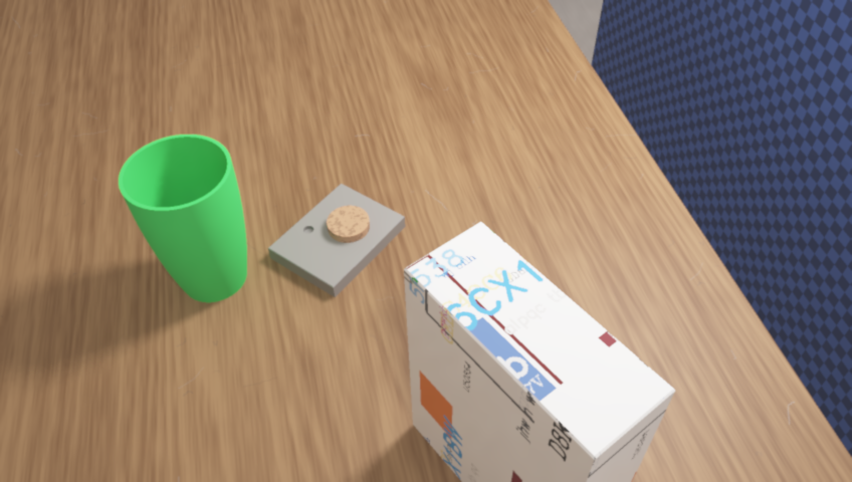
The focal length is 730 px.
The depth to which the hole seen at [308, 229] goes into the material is 0.3cm.
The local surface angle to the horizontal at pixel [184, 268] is 83°.
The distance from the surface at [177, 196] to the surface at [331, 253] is 10.0cm.
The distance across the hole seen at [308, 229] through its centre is 0.7cm.
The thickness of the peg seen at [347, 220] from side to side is 2.8cm.
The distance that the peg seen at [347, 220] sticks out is 0.6cm.
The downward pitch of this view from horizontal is 49°.
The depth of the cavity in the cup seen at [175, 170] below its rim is 8.7cm.
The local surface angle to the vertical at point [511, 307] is 90°.
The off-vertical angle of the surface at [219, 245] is 5°.
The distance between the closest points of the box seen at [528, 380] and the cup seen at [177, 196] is 13.6cm.
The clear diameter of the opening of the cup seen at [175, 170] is 5.6cm.
